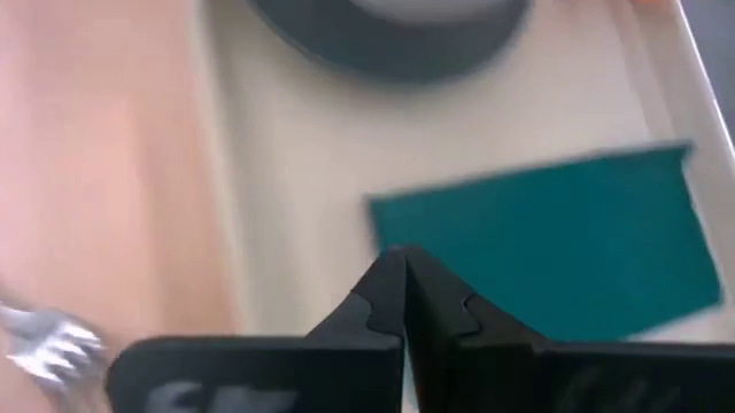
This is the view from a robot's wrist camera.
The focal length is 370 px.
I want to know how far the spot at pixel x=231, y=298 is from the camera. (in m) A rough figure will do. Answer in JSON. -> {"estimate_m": 0.18}
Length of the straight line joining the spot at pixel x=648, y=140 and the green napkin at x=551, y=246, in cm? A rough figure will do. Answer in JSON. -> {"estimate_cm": 12}
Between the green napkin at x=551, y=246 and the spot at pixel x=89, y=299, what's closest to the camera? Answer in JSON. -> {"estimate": "spot at pixel x=89, y=299"}
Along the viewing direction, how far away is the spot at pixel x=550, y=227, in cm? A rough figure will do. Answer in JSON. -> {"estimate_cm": 21}
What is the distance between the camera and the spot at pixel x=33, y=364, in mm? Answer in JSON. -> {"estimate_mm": 158}
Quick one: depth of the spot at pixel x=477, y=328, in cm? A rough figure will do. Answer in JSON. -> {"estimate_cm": 6}
